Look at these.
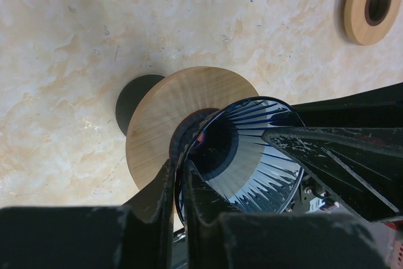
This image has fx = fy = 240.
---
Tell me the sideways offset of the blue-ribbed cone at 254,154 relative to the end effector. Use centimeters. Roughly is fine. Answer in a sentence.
The off-center distance of the blue-ribbed cone at 254,154 from the gripper centerline is 6 cm to the right.
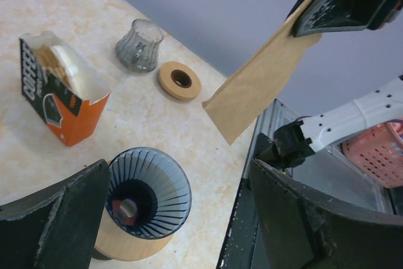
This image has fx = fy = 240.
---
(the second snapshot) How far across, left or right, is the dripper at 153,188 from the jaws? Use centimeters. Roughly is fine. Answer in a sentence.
The lateral move that lines the hand up with the dripper at 153,188 is 3 cm to the left.
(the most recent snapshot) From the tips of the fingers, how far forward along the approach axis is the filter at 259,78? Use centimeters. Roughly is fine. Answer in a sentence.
Projected onto the approach axis, the distance from the fingertips to the filter at 259,78 comes to 7 cm.
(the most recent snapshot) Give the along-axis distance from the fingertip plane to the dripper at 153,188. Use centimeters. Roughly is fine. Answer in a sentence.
In the gripper's forward direction, the gap from the tips to the dripper at 153,188 measures 6 cm.
